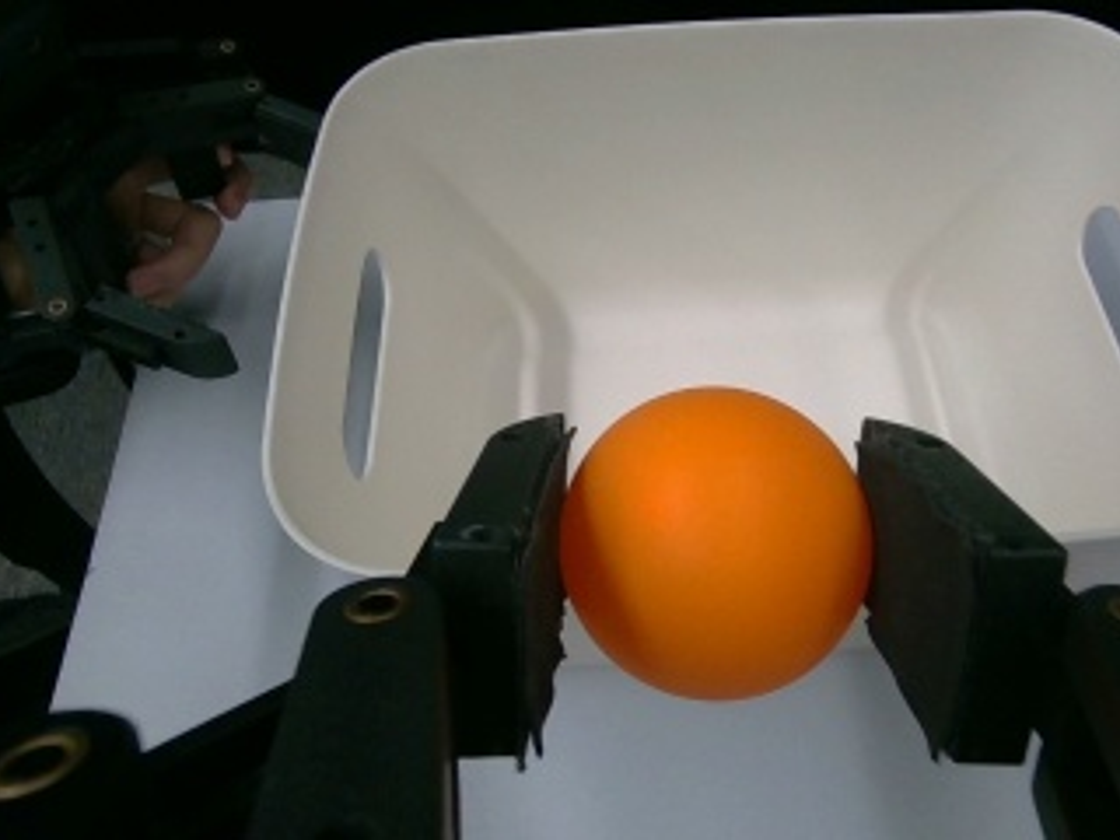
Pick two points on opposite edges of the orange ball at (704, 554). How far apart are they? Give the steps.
Real span ≈ 3.7 cm
Edge pixels: (607, 652), (825, 434)
Span in pixels = √((825 − 607)² + (652 − 434)²) = 308 px
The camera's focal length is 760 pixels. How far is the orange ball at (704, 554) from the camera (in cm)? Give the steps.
Distance from the camera = focal length × real span ÷ span in pixels = 760 × 3.7 ÷ 308 = 9.1 cm
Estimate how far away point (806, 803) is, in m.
0.28
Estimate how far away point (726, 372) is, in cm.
35.8
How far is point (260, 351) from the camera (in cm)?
36.8
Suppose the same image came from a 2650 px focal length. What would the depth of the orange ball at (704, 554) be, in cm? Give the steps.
Distance from the camera = focal length × real span ÷ span in pixels = 2650 × 3.7 ÷ 308 = 31.8 cm
